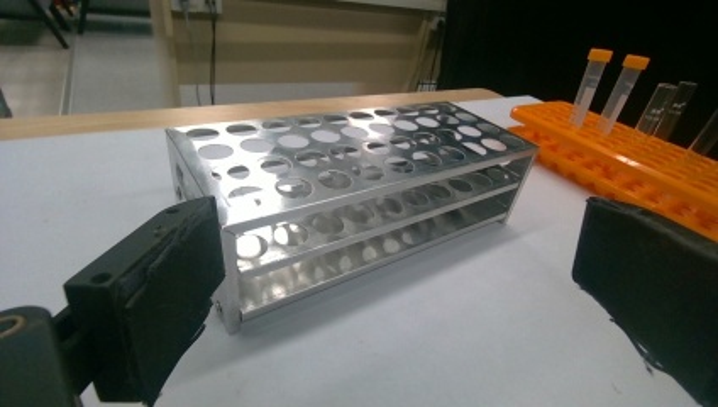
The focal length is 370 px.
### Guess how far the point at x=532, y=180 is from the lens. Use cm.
Along the camera's viewing axis, the point at x=532, y=180 is 40.1 centimeters out.

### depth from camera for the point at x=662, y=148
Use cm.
The depth of the point at x=662, y=148 is 40.7 centimeters.

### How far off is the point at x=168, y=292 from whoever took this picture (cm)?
The range from the camera to the point at x=168, y=292 is 6.9 centimeters.

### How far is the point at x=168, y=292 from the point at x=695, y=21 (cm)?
The point at x=168, y=292 and the point at x=695, y=21 are 132.5 centimeters apart.

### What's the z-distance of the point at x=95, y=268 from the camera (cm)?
The distance between the camera and the point at x=95, y=268 comes out to 6.0 centimeters.

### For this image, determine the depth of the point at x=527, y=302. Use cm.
The camera sees the point at x=527, y=302 at a depth of 24.7 centimeters.

